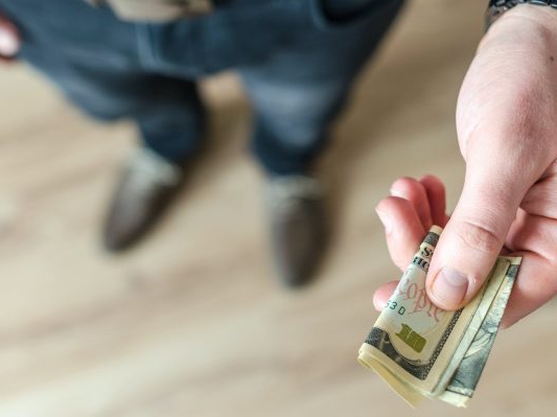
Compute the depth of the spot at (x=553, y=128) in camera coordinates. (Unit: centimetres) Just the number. 44.8
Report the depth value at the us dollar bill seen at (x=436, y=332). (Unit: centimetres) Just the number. 47.3
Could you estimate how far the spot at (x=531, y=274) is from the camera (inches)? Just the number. 18.6
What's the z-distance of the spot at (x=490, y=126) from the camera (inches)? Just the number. 17.7
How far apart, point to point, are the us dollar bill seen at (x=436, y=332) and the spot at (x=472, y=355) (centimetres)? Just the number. 2.1
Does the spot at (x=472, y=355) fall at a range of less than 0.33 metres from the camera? no
